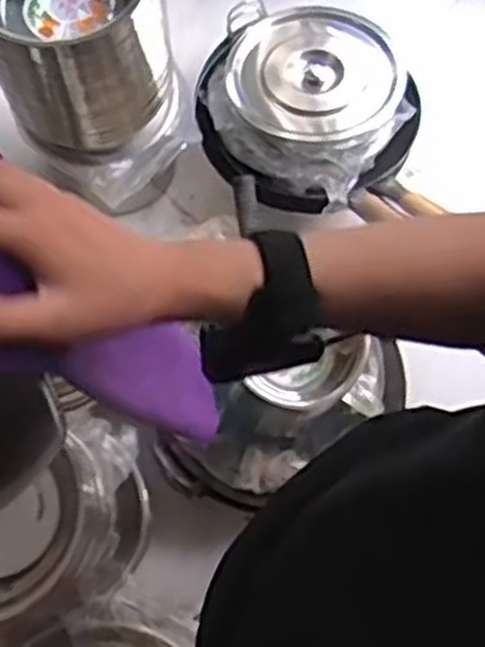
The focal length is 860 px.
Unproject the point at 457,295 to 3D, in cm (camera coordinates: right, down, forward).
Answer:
(11.1, -1.5, 44.6)

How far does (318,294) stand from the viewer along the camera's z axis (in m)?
0.46

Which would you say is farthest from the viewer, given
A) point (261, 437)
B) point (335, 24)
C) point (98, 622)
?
point (335, 24)

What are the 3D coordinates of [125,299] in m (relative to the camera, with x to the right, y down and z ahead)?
(-0.060, -0.012, 0.436)

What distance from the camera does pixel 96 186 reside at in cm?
135.0

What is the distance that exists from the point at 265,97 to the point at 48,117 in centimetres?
39.8

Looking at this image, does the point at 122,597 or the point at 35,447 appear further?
the point at 122,597

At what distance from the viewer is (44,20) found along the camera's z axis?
3.731ft

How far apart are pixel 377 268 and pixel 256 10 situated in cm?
121.8

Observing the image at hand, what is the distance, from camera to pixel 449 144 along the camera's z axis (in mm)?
2011

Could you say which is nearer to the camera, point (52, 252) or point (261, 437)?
point (52, 252)

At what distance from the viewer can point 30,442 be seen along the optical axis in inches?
19.98

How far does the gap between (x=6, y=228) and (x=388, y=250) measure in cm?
19.9

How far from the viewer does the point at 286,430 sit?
1.37 metres

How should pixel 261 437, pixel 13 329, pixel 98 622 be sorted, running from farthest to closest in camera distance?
pixel 261 437
pixel 98 622
pixel 13 329

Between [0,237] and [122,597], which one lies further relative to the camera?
[122,597]

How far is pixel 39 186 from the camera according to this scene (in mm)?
445

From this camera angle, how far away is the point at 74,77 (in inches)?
44.29

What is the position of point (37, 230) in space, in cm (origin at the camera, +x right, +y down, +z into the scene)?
(-10.3, -4.7, 42.5)

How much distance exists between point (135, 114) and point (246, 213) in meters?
0.27

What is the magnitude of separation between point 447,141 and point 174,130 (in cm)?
87.1

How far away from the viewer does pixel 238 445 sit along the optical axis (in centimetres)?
135.6

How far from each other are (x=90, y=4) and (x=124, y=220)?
0.54m
